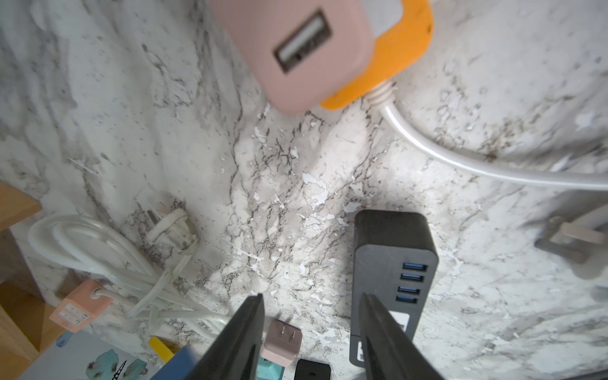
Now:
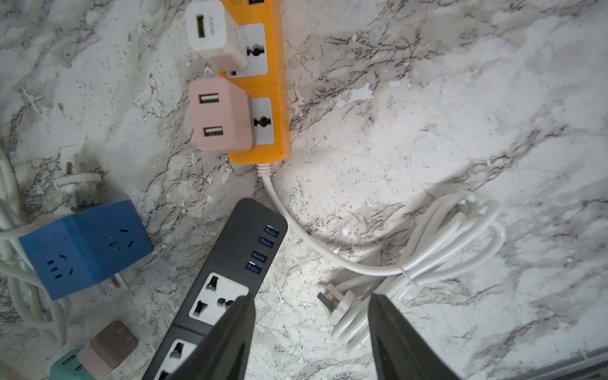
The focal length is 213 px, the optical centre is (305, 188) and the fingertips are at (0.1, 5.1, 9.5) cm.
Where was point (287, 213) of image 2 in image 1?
[437, 145]
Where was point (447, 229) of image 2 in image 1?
out of view
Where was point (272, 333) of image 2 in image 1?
[454, 298]
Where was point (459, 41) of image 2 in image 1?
out of view
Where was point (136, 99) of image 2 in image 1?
[153, 97]
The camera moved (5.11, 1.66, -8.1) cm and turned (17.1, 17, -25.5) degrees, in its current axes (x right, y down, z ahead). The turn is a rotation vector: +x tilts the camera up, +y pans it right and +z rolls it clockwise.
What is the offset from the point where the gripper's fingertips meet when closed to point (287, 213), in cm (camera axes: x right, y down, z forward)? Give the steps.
Same point in image 1: (437, 145)
Lens distortion: small
With the camera's turn undone = (437, 145) rotated by (-17.1, -17, 25.5) degrees = (356, 251)
Parallax in x = 356 − 287 = 69 px
Pixels from centre = 356 − 305 = 51 px
Depth = (focal length × move right − pixels from centre × move ahead) ÷ parallax = (213 × 5.11 − 51 × (-8.1)) ÷ 69 = (1088.43 − (-413.1)) ÷ 69 = 1501.53 ÷ 69 = 21.8 cm
Right of the camera ≈ -1.8 cm
Down from the camera ≈ 2.4 cm
Offset = (right, down, depth) − fingertips = (-1.8, 2.4, 21.8) − (0.1, 5.1, 9.5) = (-1.9, -2.7, 12.3) cm
Between the fingers? no
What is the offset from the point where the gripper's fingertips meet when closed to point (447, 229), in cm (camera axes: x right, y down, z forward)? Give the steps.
Same point in image 1: out of view, so can't triangulate
Depth ≈ 16.7 cm
Right of the camera ≈ 11.1 cm
Down from the camera ≈ 3.0 cm
Offset = (right, down, depth) − fingertips = (11.1, 3.0, 16.7) − (0.1, 5.1, 9.5) = (11.0, -2.1, 7.2) cm
Between the fingers? no
